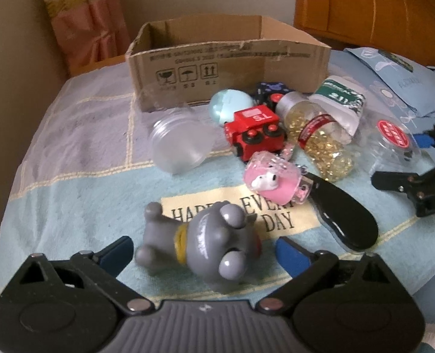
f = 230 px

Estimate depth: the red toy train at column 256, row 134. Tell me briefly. Estimated at 7.3 in.
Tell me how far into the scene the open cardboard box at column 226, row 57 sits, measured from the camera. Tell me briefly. 8.9 in or so.
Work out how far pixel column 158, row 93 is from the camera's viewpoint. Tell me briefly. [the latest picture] 9.5 in from the camera.
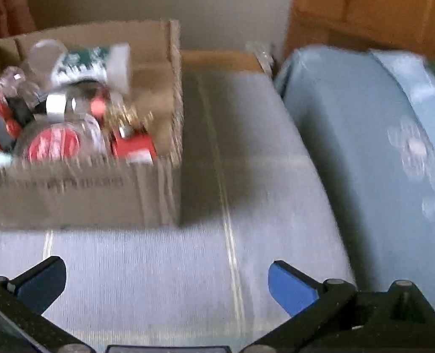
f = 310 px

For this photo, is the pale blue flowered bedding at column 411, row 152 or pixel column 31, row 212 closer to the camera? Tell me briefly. Looks like pixel column 31, row 212.
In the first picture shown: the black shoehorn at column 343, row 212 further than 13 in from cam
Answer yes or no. No
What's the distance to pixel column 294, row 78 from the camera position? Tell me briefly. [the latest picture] Close to 28.3 in.
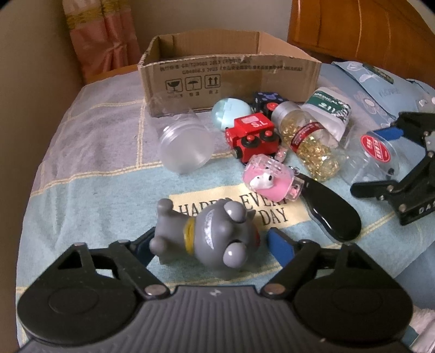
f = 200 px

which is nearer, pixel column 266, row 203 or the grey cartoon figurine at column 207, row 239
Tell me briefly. Looks like the grey cartoon figurine at column 207, row 239.
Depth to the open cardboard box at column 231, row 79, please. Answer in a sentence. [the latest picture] I'd estimate 9.2 in.
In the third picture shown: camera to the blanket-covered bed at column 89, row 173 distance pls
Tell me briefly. 7.6 in.
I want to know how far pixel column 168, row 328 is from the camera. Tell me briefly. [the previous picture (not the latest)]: 7.7 in, roughly.
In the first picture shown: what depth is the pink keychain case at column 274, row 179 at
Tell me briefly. Approximately 6.4 in.
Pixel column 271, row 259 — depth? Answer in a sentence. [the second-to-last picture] It's 9.4 in away.
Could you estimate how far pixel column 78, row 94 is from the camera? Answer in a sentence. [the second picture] Its depth is about 10.1 in.
